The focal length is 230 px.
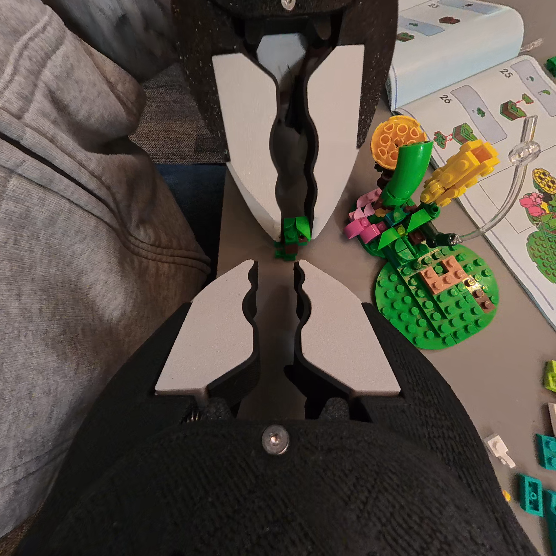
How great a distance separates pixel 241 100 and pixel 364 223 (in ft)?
0.324

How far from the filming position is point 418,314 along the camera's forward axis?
0.485ft

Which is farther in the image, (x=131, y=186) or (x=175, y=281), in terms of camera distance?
(x=175, y=281)

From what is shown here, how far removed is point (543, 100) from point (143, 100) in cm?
32.6

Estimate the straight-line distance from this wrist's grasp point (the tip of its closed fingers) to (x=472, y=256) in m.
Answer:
0.132

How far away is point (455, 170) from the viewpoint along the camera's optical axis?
11.5cm

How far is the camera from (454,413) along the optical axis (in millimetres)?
58

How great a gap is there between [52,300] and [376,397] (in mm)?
131

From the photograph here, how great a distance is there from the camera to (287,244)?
143mm

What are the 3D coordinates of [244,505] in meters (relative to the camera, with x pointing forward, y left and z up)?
(0.041, 0.006, -0.040)

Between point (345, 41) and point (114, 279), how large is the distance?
165 mm

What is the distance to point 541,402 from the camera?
13.8cm

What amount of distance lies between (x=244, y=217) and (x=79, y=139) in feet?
0.324

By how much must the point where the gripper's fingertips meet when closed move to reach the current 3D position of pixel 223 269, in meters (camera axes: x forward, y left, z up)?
(0.018, 0.037, -0.002)

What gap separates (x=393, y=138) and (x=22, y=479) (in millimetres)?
247

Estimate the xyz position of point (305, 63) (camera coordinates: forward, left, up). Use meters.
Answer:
(0.114, -0.013, 0.104)

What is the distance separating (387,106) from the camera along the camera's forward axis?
194 millimetres

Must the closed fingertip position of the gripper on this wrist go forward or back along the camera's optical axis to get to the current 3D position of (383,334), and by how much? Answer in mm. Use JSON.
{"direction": "back", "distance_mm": 64}

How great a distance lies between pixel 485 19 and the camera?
0.190m

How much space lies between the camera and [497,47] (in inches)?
7.48

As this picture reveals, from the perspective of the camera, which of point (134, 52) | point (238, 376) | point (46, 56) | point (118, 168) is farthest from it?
point (134, 52)

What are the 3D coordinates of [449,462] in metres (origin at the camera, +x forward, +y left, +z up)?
(0.049, -0.036, -0.039)

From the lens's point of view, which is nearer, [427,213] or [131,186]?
[427,213]

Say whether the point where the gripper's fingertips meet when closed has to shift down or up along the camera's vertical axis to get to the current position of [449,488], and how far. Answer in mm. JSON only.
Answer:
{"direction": "down", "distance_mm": 47}

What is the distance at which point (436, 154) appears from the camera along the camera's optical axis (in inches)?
6.94

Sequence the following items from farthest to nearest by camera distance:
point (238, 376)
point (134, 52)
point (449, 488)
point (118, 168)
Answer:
point (134, 52)
point (118, 168)
point (238, 376)
point (449, 488)

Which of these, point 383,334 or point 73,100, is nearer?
point 383,334
